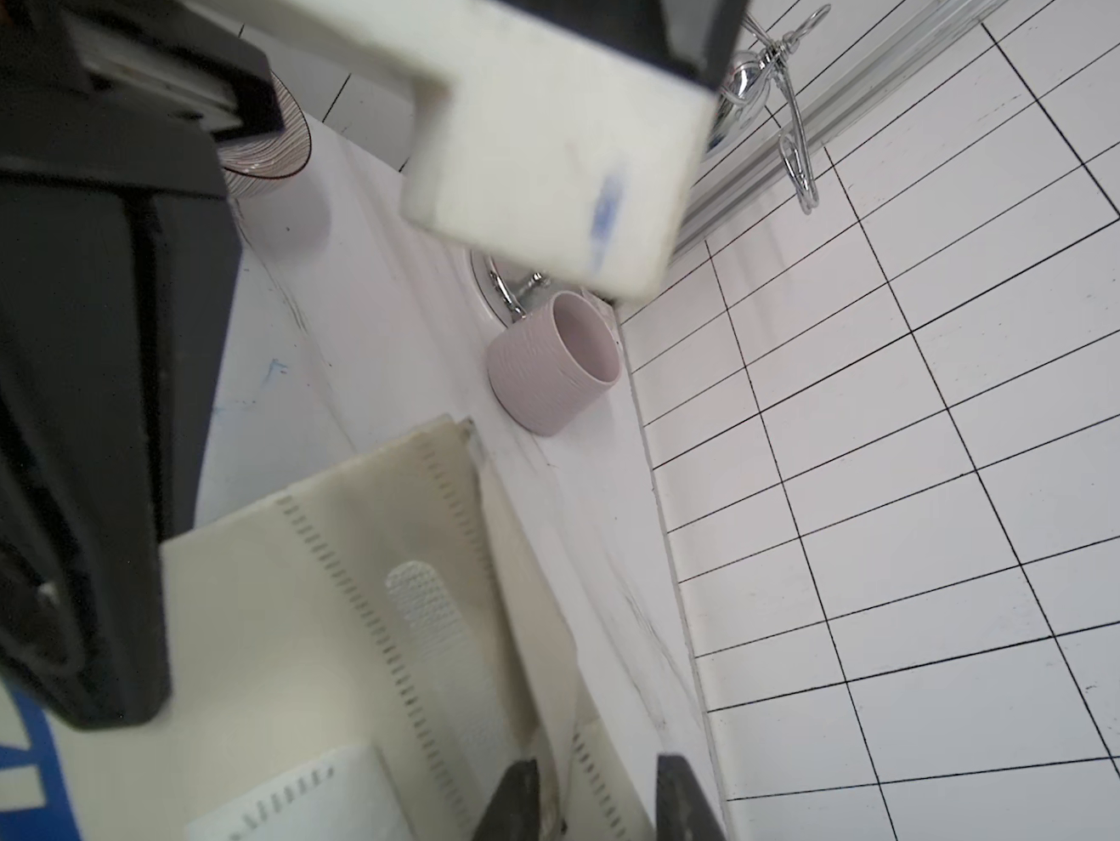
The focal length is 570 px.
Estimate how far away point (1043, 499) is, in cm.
45.0
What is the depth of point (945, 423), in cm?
50.7
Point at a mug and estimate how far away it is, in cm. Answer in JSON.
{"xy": [553, 358], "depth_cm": 48.3}
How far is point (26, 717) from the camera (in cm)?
9.7
